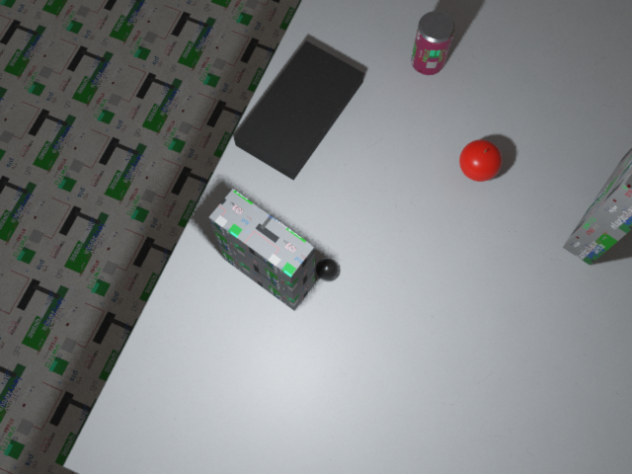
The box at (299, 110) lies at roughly 1.5 metres from the camera.
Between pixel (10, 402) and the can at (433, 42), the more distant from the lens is pixel (10, 402).
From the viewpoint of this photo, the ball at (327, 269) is 1.3 metres away.
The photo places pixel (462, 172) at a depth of 1.4 metres.
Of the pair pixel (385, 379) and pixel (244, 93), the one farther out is pixel (244, 93).
